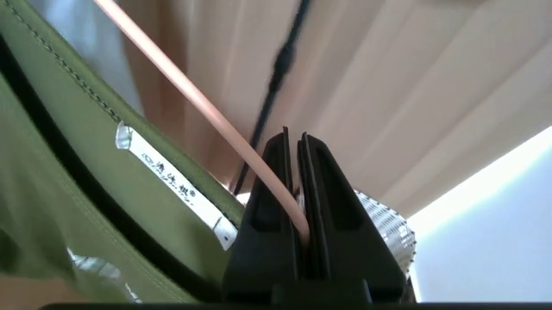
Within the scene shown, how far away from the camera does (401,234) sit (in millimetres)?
829

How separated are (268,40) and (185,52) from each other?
218 millimetres

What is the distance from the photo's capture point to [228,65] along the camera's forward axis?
2.437 feet

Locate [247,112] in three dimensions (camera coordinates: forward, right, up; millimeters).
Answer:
(878, -81, 132)

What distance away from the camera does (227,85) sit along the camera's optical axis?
797 mm

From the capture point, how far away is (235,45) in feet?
2.285

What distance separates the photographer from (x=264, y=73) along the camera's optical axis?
757 mm

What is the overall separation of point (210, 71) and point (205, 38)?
0.098m

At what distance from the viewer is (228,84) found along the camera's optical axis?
2.603ft

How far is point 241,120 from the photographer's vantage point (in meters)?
0.910

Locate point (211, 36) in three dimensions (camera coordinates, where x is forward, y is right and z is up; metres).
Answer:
(0.678, -0.151, 0.286)

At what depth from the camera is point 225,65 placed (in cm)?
74.3

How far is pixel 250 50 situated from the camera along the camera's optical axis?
706 millimetres

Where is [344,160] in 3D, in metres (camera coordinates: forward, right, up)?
(0.921, 0.231, -0.019)
